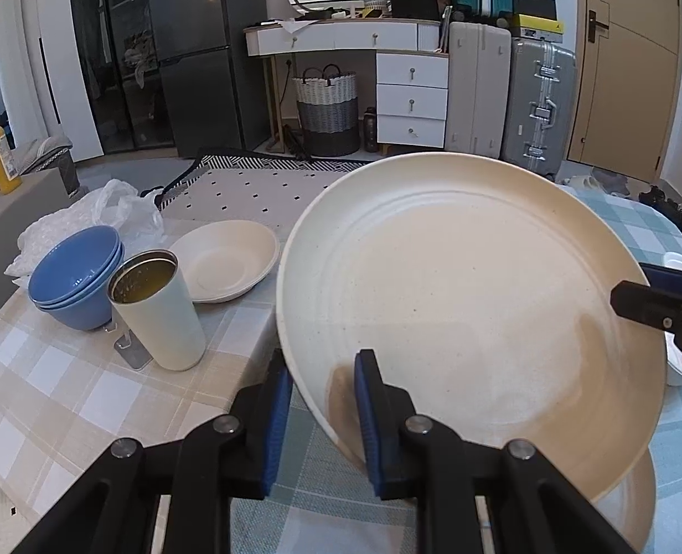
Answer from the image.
* **pixel (x=344, y=53) camera depth:** 182.0 centimetres
* **white tumbler (x, y):** (x=159, y=311)
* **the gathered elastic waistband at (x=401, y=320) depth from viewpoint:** not in view
* **viewer distance to the large cream plate at (x=472, y=311):** 17.2 centimetres
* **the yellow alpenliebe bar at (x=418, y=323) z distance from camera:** no yellow alpenliebe bar visible
* **viewer distance to pixel (x=290, y=201):** 165.6 centimetres
* **shallow cream bowl (x, y):** (x=226, y=267)
